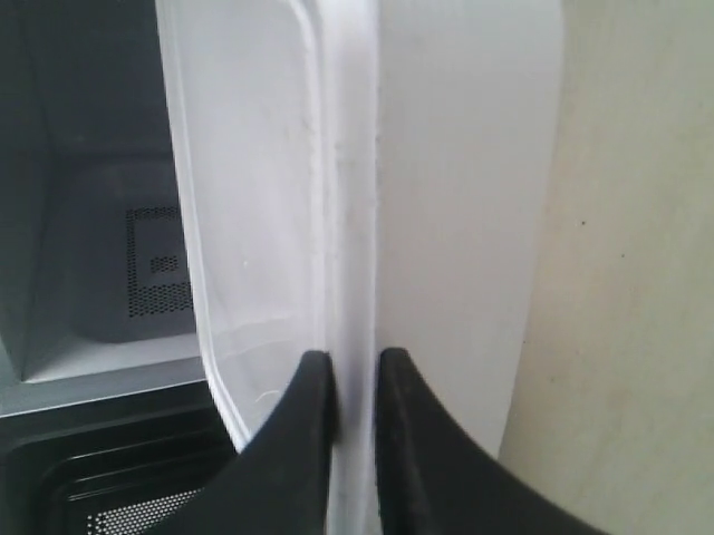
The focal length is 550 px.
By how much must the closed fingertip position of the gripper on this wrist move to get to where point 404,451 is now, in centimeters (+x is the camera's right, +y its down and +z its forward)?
(0.8, -0.1, -3.9)

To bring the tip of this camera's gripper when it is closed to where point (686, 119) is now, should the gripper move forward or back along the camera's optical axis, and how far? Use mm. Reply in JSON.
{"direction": "forward", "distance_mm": 36}

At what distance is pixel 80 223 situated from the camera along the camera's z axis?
1.484 ft

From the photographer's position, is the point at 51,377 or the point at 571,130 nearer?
the point at 571,130

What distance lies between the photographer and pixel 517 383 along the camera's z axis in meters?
0.250

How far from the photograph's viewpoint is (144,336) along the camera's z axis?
14.39 inches

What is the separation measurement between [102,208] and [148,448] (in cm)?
24.5

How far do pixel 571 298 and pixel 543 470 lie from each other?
82 mm

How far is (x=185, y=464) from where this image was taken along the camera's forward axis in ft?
1.021

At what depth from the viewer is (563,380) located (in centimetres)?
21.9

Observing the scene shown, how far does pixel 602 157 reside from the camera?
187 mm

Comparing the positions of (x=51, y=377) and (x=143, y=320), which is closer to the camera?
(x=51, y=377)

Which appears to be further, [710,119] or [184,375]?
[184,375]

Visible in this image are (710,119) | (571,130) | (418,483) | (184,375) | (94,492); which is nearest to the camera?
(418,483)

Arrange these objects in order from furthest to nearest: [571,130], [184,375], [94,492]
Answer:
[184,375] → [94,492] → [571,130]

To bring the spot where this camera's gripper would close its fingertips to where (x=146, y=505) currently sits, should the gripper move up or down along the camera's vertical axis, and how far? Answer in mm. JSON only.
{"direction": "down", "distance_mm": 106}

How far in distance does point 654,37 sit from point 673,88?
0.017 metres

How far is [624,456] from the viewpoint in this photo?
0.194 m

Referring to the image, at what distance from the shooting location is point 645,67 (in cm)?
16.7

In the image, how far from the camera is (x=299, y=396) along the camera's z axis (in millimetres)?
94

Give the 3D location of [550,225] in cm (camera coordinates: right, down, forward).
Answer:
(7.6, -0.7, 21.5)

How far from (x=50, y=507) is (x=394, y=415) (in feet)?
0.872

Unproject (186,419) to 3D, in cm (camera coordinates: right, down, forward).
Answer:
(-9.8, 10.3, 32.3)

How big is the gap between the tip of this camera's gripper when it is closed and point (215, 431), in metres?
0.233

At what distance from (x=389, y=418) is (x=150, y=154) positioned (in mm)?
481

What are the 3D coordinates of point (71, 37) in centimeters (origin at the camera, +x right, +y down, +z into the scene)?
(-22.3, -16.3, 43.8)

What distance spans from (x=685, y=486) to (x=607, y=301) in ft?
0.199
